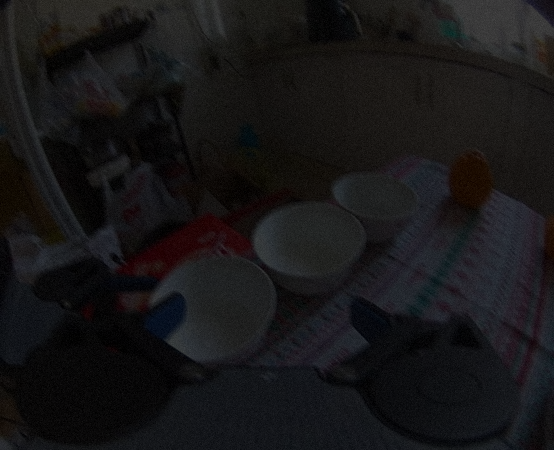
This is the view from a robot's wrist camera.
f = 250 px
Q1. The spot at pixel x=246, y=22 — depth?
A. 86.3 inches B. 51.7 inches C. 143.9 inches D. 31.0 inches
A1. B

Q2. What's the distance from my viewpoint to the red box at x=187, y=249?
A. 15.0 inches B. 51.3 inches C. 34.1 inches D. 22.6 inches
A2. D

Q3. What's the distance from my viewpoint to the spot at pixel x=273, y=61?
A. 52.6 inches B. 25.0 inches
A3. A

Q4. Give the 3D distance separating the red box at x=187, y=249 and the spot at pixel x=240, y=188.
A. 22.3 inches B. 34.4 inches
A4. A

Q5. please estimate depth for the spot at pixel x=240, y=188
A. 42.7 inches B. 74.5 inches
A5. A

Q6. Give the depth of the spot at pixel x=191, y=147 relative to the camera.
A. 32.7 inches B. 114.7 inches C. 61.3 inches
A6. C

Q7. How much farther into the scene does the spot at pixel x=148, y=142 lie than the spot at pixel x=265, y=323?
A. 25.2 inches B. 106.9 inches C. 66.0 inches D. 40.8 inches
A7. D

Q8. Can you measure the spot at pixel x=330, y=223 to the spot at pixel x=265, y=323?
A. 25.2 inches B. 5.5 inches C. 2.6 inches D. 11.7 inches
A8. B

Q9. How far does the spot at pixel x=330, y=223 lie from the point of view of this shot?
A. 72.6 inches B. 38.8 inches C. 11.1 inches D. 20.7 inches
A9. C

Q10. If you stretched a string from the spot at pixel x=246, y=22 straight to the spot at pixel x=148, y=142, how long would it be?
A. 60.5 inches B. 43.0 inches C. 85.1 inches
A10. B

